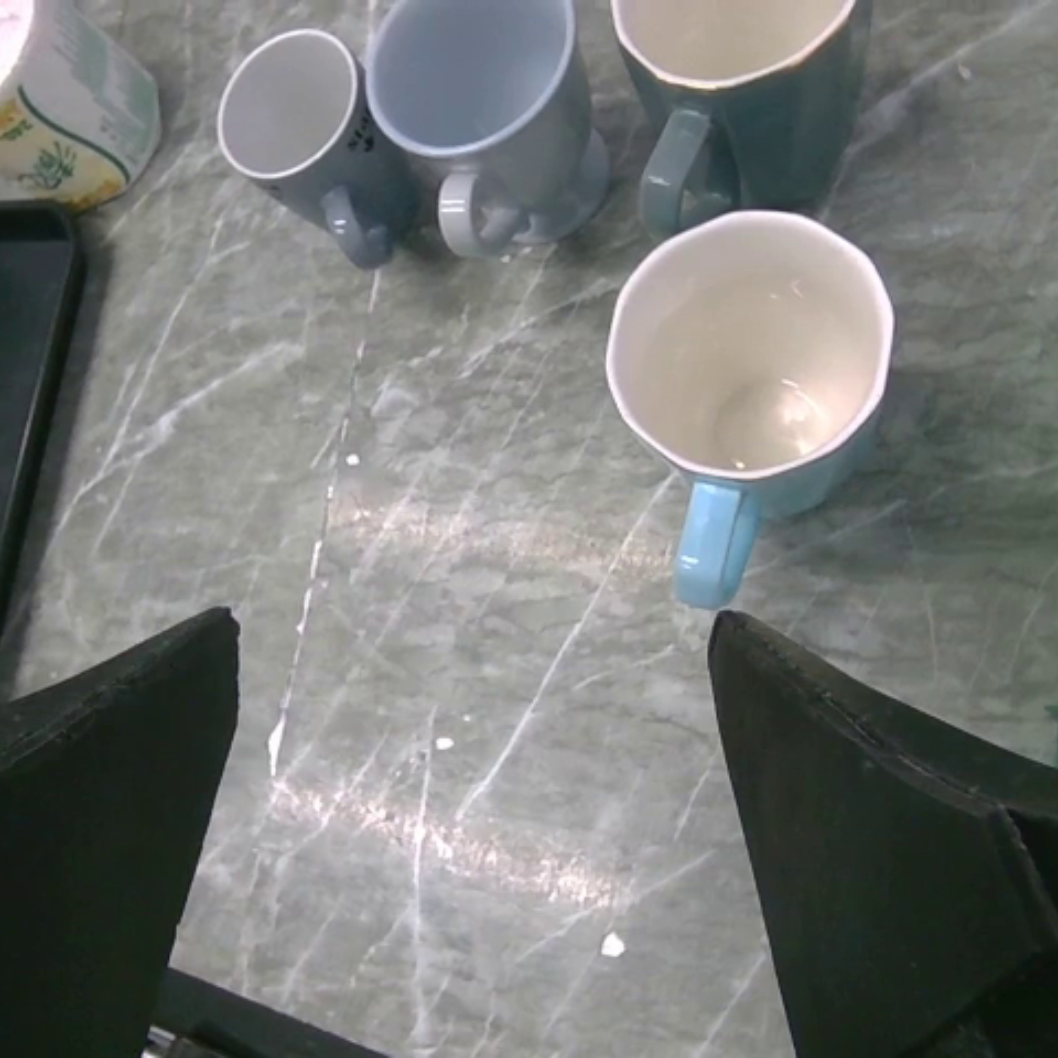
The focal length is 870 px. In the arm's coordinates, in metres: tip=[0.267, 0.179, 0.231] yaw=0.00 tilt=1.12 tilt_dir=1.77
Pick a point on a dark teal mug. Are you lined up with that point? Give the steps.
Dark teal mug: at (743, 82)
Spot straight below the gripper: (697, 676)
Error right in the image ≈ 0.042 m
Error up in the image ≈ 0.178 m
Image right, in the arm's axes = (cos(yaw), sin(yaw)) = (cos(0.00), sin(0.00)) = (1.000, 0.000)
Image up, in the arm's axes = (-sin(yaw), cos(yaw)) = (0.000, 1.000)
Move = error right · image right + error up · image up = 0.042 · (1.000, 0.000) + 0.178 · (0.000, 1.000) = (0.042, 0.178) m
Goal = tip + move = (0.267, 0.179) + (0.042, 0.178) = (0.309, 0.357) m
Length of the move = √(0.042² + 0.178²) = 0.183 m
Lined up (within 0.02 m)? 0.183 ≥ 0.02, so no
